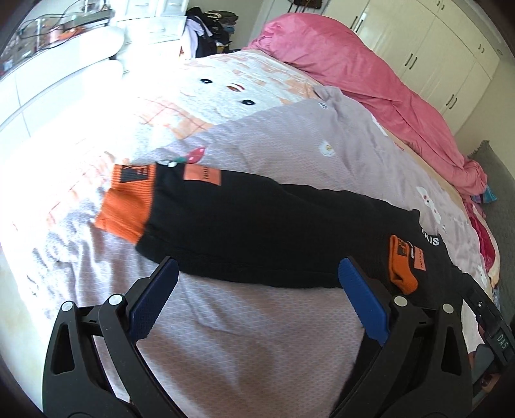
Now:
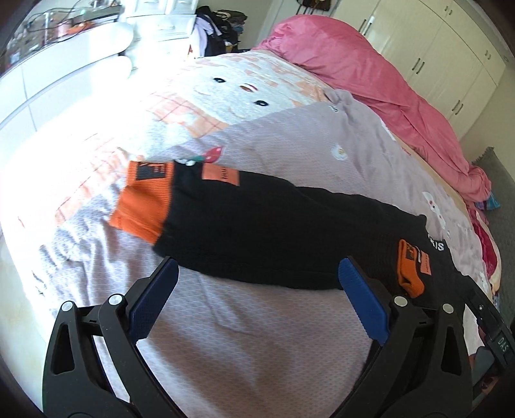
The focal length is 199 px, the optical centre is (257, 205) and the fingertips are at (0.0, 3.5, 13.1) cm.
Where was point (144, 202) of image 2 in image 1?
[127, 204]
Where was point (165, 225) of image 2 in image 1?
[147, 225]
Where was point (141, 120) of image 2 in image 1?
[128, 123]
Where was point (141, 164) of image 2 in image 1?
[125, 167]
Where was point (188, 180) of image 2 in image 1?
[170, 181]
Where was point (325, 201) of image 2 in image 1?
[311, 198]
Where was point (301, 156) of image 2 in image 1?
[286, 154]
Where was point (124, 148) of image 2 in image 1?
[110, 152]
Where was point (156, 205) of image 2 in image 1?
[138, 207]
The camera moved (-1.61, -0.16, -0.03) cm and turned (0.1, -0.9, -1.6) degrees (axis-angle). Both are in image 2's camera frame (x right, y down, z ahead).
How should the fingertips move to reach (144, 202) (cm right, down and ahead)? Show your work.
In image 1: (127, 204)
Lens distortion: too large to triangulate
Depth by eye ~ 15.2 cm
Right of the camera ~ -9.7 cm
Down from the camera ~ -0.2 cm
From the fingertips = (right, down, depth) - fingertips = (-9.7, -0.2, 15.2) - (0.0, 3.5, 13.1) = (-9.7, -3.7, 2.1) cm
Would the fingertips close on that exact spot? no
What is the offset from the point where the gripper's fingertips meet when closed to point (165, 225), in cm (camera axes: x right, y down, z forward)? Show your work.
In image 1: (147, 225)
Lens distortion: too large to triangulate
Depth by eye ~ 15.6 cm
Right of the camera ~ -7.8 cm
Down from the camera ~ 1.7 cm
From the fingertips = (right, down, depth) - fingertips = (-7.8, 1.7, 15.6) - (0.0, 3.5, 13.1) = (-7.8, -1.8, 2.5) cm
Would the fingertips close on that exact spot? no
